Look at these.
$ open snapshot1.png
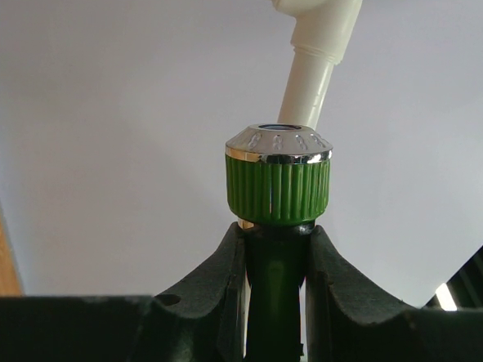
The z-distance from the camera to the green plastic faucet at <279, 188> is 0.11 m.
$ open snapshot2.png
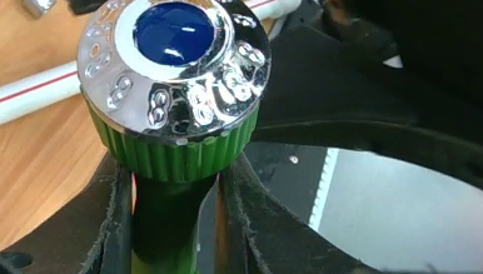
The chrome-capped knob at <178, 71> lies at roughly 0.10 m from the camera.
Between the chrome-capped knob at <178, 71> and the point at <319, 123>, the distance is 0.09 m.
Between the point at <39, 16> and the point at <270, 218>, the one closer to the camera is the point at <270, 218>.
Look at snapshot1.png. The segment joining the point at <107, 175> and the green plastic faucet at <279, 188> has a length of 0.57 m.
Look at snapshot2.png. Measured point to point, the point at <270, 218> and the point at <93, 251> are 0.03 m apart.
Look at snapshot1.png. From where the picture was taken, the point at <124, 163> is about 0.61 m away.
